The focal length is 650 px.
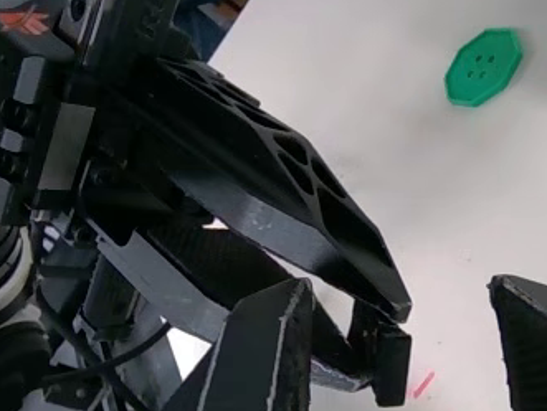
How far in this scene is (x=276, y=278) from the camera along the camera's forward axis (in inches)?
5.28

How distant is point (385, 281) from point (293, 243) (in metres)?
0.02

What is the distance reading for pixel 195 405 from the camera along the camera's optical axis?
0.07m

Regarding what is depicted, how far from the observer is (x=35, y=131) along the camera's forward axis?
131mm

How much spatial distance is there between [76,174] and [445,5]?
304mm

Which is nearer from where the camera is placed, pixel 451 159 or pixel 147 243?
pixel 147 243

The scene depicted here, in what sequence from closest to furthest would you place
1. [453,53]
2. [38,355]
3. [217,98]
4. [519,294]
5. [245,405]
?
[245,405] → [519,294] → [217,98] → [38,355] → [453,53]

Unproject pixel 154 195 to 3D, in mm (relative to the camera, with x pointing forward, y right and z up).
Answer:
(141, -25, 2)

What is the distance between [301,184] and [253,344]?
0.05 metres

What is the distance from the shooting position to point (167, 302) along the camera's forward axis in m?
0.14

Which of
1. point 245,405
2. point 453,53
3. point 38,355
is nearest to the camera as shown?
point 245,405

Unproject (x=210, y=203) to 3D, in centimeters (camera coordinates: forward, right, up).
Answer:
(11.8, -1.1, 0.0)

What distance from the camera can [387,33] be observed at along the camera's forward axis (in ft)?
1.39

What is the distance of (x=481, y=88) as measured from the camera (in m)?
0.32

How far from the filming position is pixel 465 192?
306mm

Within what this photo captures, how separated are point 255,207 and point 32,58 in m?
0.05

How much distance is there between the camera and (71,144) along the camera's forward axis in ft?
0.45

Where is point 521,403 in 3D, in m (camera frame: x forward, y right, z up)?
(0.085, 0.034, -0.027)

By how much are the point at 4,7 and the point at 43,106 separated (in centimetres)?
3.6

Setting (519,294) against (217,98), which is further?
(217,98)

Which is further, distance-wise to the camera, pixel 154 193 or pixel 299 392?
pixel 154 193

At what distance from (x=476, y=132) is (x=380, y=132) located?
74 millimetres

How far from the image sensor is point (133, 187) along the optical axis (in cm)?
14.0
